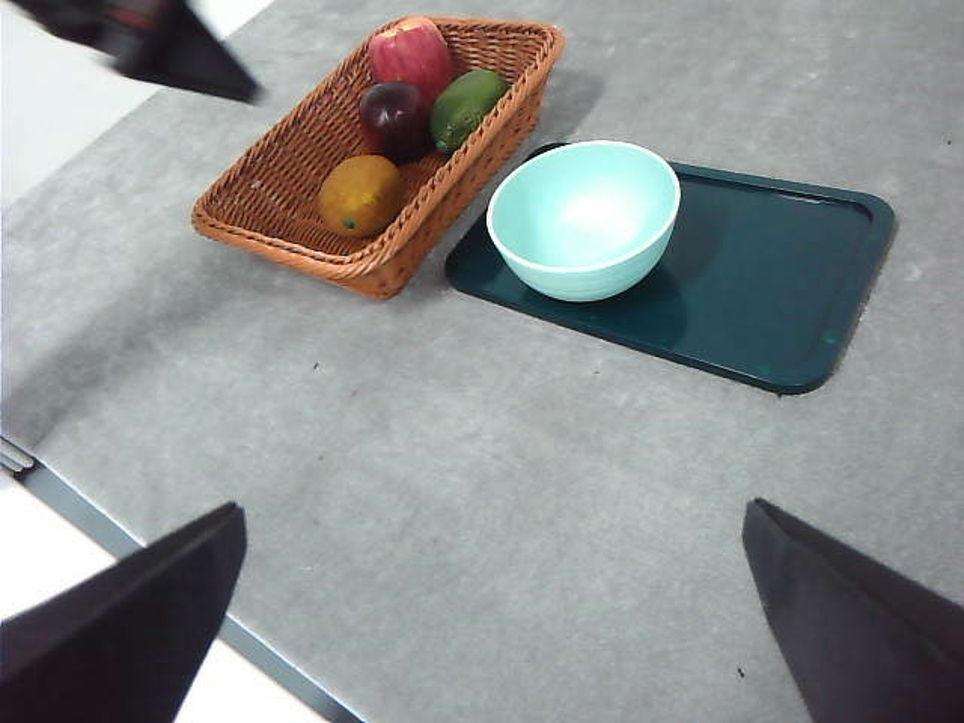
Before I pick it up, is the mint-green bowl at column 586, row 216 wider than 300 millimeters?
no
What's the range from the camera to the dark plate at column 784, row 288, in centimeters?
41.4 centimeters
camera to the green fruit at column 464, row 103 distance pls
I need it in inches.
20.6 inches
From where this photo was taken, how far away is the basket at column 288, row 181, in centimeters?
56.3 centimeters
